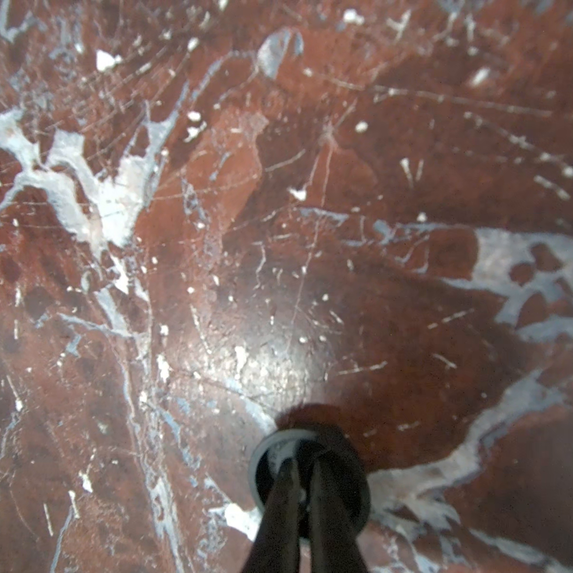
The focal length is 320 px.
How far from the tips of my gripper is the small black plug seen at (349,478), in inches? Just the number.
0.5
